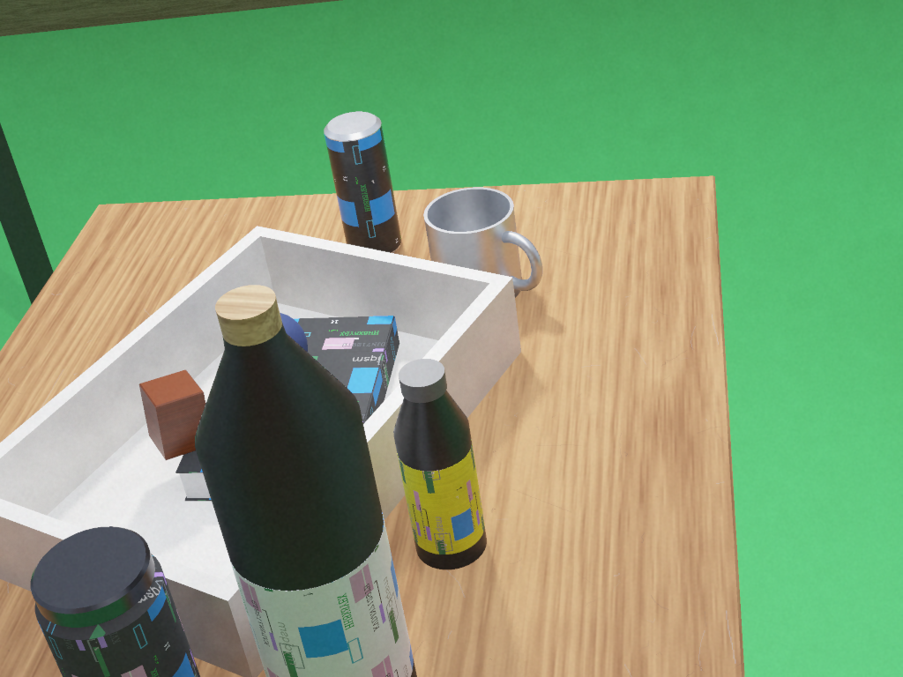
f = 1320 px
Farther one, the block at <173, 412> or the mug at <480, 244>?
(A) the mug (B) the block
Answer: (A) the mug
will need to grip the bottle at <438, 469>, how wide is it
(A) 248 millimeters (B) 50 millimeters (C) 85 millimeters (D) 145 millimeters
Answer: (B) 50 millimeters
